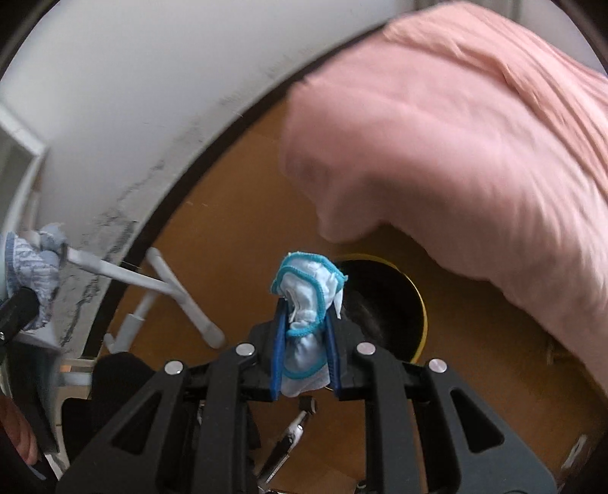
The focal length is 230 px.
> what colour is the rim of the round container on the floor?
yellow
> How do point (416, 81) and point (440, 285) compare, which is closer to the camera?
point (416, 81)
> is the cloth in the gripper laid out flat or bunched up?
it's bunched up between the gripper's jaws.
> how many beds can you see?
there's one bed, partly in view.
> Depth to point (151, 292), please.
approx. 25.5 inches
> how far away is the brown wood floor at (227, 212) from the camera in this shot
approx. 31.9 inches
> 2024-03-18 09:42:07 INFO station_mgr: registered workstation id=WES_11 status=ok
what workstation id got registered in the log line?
WES_11
